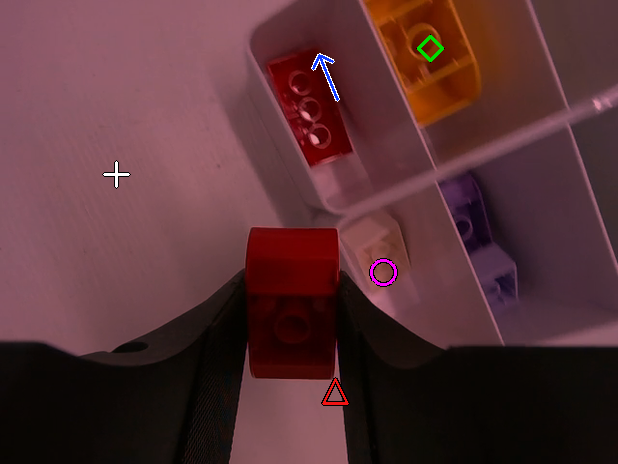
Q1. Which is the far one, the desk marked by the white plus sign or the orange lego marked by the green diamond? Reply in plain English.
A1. The desk, by depth.

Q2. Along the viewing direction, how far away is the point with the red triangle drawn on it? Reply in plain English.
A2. It's roughly 0.267 metres from the lens.

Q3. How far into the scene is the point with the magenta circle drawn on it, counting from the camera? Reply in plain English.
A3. 0.246 metres.

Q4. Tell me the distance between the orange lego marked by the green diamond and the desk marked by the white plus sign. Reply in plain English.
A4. 0.187 metres

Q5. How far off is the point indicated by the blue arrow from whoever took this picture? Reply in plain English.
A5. 0.212 metres or so.

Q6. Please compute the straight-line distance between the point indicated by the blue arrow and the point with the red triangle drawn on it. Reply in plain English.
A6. I get 0.219 metres.

